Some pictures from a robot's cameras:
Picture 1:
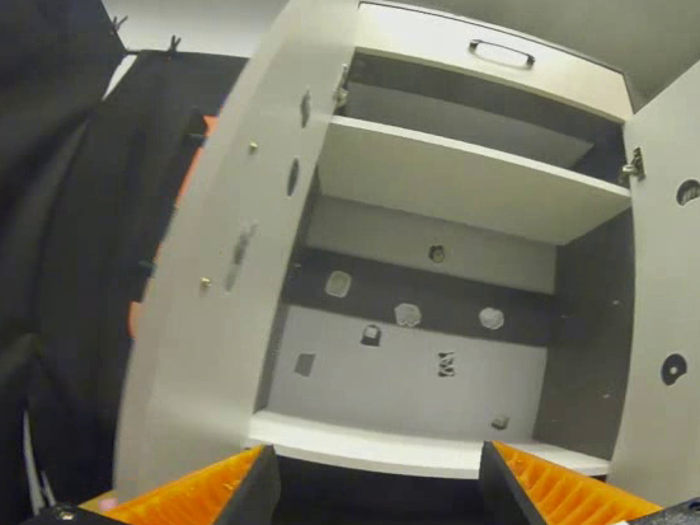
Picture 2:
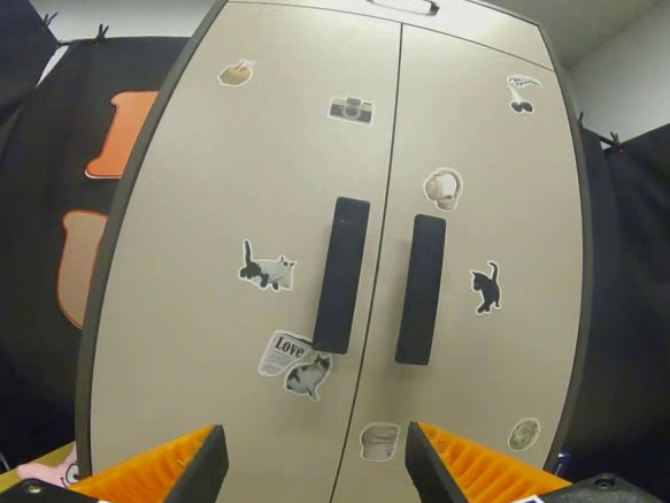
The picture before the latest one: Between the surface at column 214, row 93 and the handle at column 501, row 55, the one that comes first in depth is the handle at column 501, row 55.
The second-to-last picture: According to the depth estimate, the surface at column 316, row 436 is 475 mm from the camera.
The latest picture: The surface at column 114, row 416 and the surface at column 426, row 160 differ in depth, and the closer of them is the surface at column 114, row 416.
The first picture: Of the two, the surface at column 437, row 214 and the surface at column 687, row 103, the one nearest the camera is the surface at column 687, row 103.
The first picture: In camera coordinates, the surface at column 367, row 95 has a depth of 648 mm.
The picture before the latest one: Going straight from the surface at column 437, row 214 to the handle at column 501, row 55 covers 338 mm.
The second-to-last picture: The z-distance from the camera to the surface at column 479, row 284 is 709 mm.
